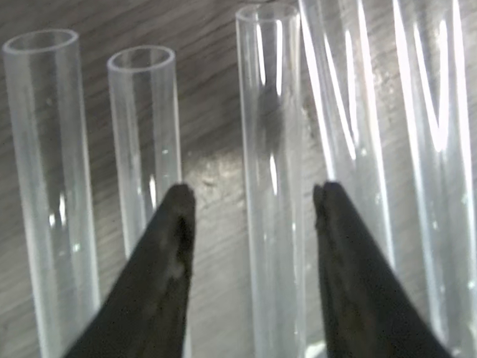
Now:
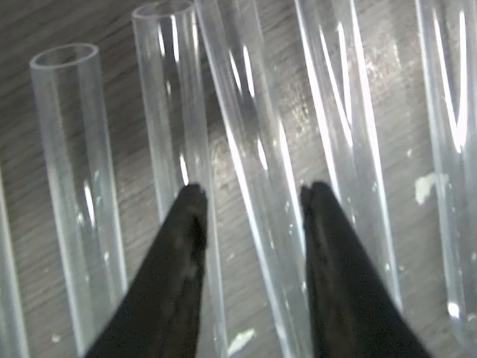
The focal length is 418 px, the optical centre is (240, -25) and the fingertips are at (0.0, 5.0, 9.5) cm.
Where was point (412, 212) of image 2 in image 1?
out of view
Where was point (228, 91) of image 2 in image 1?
[325, 95]
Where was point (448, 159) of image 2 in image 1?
out of view
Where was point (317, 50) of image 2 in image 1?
[413, 58]
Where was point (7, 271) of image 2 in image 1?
[90, 271]
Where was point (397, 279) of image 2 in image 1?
[476, 297]
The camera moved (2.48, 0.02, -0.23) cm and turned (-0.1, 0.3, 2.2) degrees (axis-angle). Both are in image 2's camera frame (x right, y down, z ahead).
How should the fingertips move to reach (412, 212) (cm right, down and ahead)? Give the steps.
Match in image 1: out of view, so can't triangulate
Depth by eye ≈ 13.1 cm
Right of the camera ≈ 5.4 cm
Down from the camera ≈ 7.0 cm
Offset = (right, down, depth) − fingertips = (5.4, 7.0, 13.1) − (0.0, 5.0, 9.5) = (5.4, 2.0, 3.6) cm
Between the fingers? no
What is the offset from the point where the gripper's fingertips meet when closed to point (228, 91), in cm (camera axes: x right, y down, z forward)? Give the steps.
Match in image 1: (325, 95)
Lens distortion: small
With the camera's turn undone = (325, 95) rotated by (0.1, -0.3, -2.2) degrees = (327, 91)
Disparity in x = 327 − 228 = 99 px
Pixels from centre = 327 − 240 = 87 px
Depth = (focal length × move right − pixels from centre × move ahead) / disparity = (418 × 2.48 − 87 × (-0.23)) / 99 = (1036.64 − (-20.01)) / 99 = 1056.65 / 99 = 10.7 cm
Right of the camera ≈ -0.3 cm
Down from the camera ≈ 2.8 cm
Offset = (right, down, depth) − fingertips = (-0.3, 2.8, 10.7) − (0.0, 5.0, 9.5) = (-0.3, -2.2, 1.2) cm
Between the fingers? no
